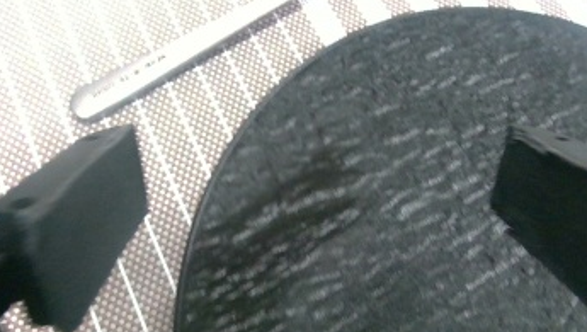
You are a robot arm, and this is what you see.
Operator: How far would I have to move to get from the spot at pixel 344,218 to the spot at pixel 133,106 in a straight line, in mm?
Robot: About 89 mm
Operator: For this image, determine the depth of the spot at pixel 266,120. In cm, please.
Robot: About 12 cm
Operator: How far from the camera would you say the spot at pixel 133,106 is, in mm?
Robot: About 139 mm
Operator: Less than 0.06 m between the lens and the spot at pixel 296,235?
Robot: Nope
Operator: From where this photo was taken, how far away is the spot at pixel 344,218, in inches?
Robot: About 5 in
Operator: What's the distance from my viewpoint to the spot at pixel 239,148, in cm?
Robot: About 11 cm
